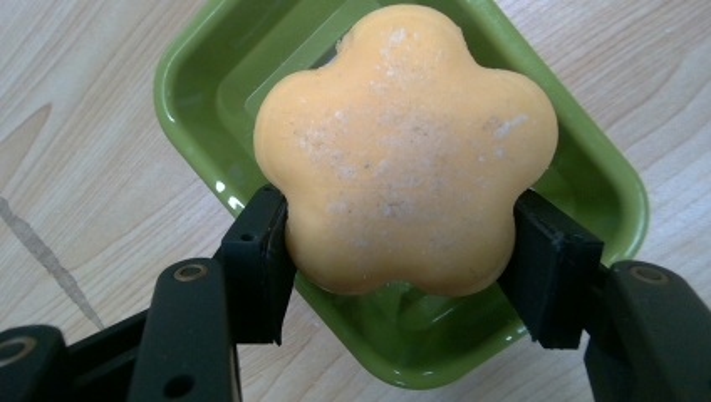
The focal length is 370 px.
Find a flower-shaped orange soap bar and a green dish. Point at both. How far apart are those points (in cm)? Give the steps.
Flower-shaped orange soap bar: pixel (406, 136), depth ≈ 6.8 cm
Green dish: pixel (418, 337), depth ≈ 12.3 cm
Difference across the image ≈ 6.0 cm
Depth difference = 12.3 − 6.8 = 5.5 cm
Straight-line distance = √(difference across the image² + depth difference²) = √(6.0² + 5.5²) = 8.1 cm
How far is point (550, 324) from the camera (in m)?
0.072
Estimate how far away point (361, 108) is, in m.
0.068
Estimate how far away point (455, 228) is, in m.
0.072
